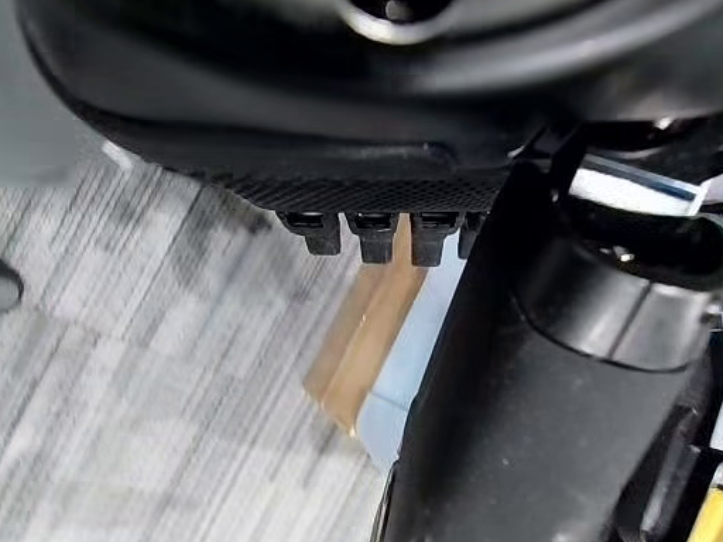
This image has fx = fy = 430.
pixel (408, 161)/pixel (438, 191) closer to camera:
Pixel (408, 161).
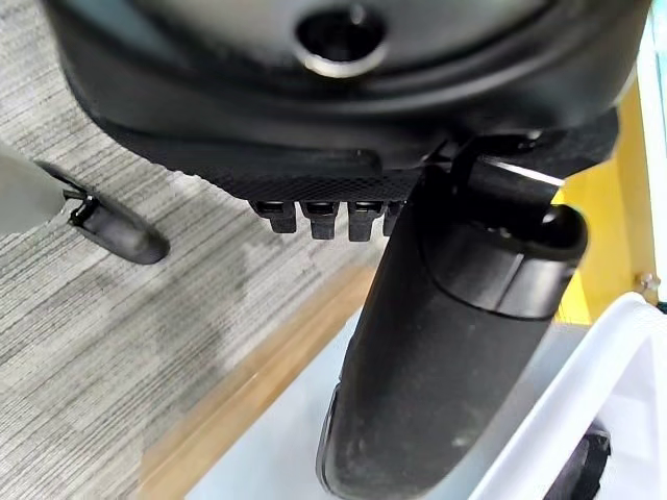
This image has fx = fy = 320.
pixel (130, 83)/pixel (46, 128) closer to camera:
Pixel (130, 83).
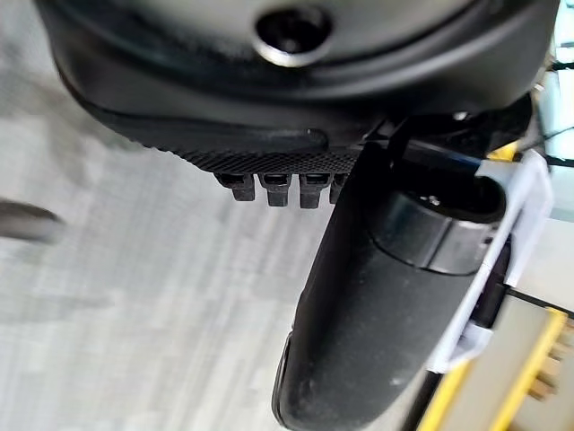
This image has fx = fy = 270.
pixel (19, 321)/pixel (259, 281) closer to camera:
Pixel (19, 321).
